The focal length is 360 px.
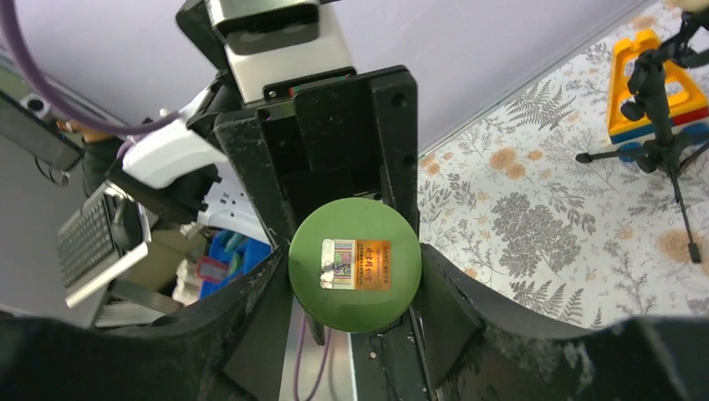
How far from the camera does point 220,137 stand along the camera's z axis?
0.167 meters

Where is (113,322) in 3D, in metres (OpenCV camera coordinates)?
(-1.503, 0.727, 2.197)

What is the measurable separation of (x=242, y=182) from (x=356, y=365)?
1.657ft

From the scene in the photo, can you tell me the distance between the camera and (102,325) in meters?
2.121

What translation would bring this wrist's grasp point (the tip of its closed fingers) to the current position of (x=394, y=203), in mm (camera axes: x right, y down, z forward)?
(20, -19, 41)

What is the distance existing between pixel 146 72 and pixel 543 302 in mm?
750

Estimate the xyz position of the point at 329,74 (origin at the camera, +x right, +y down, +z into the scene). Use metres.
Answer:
(-0.014, -0.066, 0.184)

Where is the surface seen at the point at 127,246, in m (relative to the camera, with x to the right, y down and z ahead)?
(-0.434, 0.080, 0.676)

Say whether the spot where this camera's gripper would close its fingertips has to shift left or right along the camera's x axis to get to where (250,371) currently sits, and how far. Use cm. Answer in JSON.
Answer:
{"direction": "left", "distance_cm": 2.5}

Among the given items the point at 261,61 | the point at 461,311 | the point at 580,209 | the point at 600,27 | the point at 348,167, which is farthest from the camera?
the point at 600,27

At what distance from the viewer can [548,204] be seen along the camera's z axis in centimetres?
52.4

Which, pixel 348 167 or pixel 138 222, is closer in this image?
pixel 348 167

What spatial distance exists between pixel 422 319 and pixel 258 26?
13.3cm

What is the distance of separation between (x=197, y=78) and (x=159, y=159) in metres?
0.339

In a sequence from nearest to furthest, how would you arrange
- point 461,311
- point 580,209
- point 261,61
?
point 461,311, point 261,61, point 580,209

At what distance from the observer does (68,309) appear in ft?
6.091

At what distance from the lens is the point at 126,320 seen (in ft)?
7.361

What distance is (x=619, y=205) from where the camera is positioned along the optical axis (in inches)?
18.01

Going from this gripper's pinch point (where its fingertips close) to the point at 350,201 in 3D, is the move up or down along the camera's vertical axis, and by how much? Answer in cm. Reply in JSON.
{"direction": "up", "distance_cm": 1.9}

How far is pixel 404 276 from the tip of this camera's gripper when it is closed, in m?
0.027

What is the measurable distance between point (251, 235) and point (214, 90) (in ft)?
0.875

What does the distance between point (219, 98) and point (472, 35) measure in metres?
0.560

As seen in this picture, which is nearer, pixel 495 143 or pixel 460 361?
pixel 460 361

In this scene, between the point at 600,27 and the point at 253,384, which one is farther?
the point at 600,27

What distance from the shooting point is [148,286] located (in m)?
2.389

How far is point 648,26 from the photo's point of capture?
0.565 meters

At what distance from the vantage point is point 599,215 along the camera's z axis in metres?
0.468
